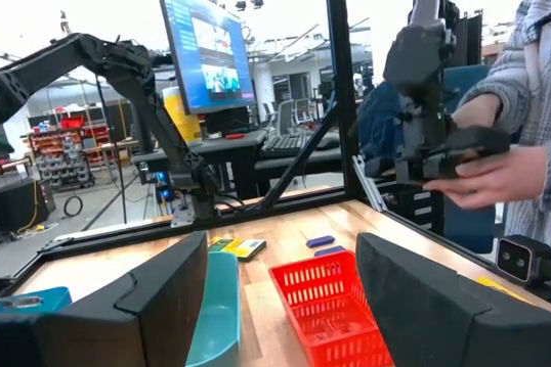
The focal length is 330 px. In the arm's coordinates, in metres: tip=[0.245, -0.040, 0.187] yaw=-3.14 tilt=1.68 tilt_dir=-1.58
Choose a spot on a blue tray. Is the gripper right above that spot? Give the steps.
Blue tray: pixel (215, 341)
Spot straight below the gripper: below the picture
Offset right in the picture: about -0.082 m
Offset up in the picture: about 0.214 m
Picture right, in the arm's axes = (cos(yaw), sin(yaw)) = (cos(-3.14), sin(-3.14)) = (-1.000, -0.002)
Picture up, in the arm's axes = (-sin(yaw), cos(yaw)) = (0.002, -1.000)
Move = offset right * picture right + offset up * picture up = -0.082 * (-1.000, -0.002) + 0.214 * (0.002, -1.000) = (0.082, -0.214) m
Target = tip + move = (0.245, -0.040) + (0.082, -0.214) = (0.327, -0.254) m
Length of the move = sqrt(0.082^2 + (-0.214)^2) = 0.229 m
Lined up (within 0.02 m)? 0.229 >= 0.02, so no
